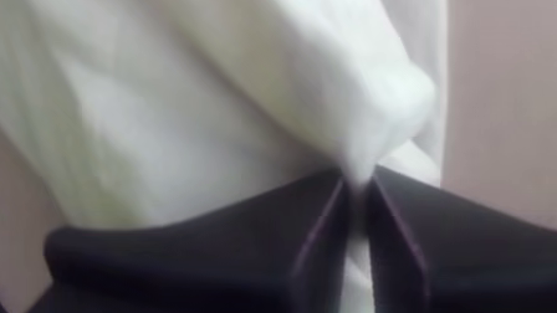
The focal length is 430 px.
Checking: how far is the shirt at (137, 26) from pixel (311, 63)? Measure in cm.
6.6
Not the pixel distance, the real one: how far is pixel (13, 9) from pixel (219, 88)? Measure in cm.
10.3
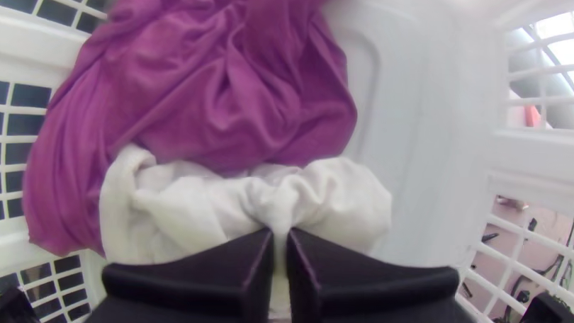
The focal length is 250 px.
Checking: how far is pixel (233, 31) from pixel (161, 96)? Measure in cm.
4.9
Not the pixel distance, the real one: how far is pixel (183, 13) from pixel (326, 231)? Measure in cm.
13.8
